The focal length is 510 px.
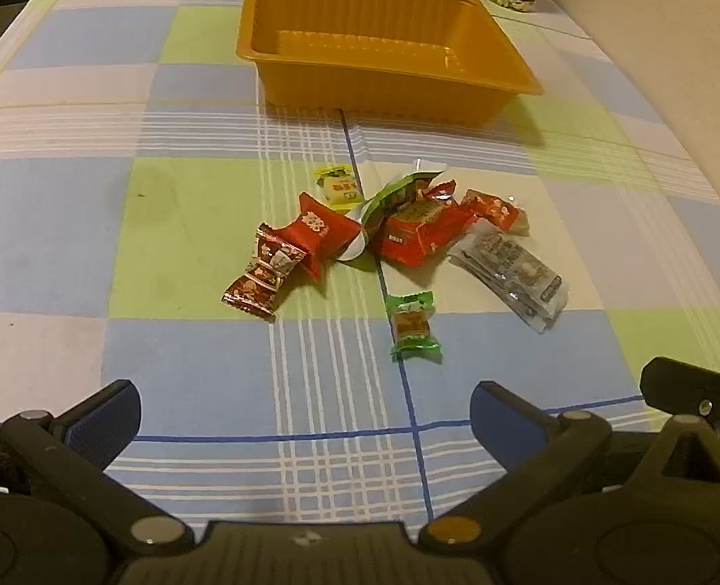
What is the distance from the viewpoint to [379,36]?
1.758ft

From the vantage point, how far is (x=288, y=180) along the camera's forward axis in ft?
1.232

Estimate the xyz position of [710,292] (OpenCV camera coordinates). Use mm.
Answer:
(340, 6, 402)

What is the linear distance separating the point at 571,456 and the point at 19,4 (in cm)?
101.0

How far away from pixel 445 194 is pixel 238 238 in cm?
15.2

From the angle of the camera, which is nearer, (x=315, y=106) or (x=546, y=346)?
(x=546, y=346)

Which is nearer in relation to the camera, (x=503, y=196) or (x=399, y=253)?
(x=399, y=253)

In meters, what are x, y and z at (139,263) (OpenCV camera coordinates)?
(-0.141, -0.018, 0.303)

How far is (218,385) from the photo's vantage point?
10.65 inches

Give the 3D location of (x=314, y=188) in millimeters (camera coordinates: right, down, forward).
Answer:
(-34, -79, 376)

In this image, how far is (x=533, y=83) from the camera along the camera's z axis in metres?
0.418

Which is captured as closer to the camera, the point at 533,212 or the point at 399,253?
the point at 399,253

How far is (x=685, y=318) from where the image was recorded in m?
0.376

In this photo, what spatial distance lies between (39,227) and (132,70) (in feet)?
0.695

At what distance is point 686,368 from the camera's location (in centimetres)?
15.3

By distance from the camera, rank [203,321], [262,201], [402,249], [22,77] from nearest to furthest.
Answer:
[203,321] < [402,249] < [262,201] < [22,77]

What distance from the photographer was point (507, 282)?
333mm

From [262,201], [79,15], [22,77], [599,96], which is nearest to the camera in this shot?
[262,201]

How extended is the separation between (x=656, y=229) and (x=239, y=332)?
40.1 cm

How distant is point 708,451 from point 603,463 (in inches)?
0.86

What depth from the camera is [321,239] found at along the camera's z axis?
12.41 inches

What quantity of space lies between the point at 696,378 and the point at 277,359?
0.715 ft

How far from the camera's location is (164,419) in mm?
252
